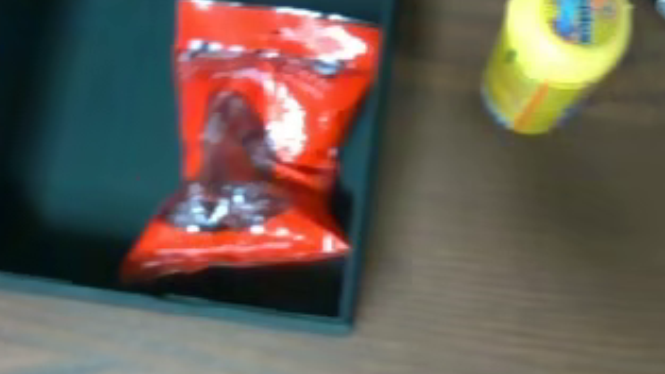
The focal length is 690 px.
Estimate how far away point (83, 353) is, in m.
0.362
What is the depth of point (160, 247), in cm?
32.3
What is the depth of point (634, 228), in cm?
39.8
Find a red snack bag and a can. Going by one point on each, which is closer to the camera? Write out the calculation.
Red snack bag: pixel (277, 64), depth ≈ 35.1 cm
Can: pixel (561, 47), depth ≈ 31.1 cm
Compare the depths: 31.1 < 35.1
Closer to the camera: can
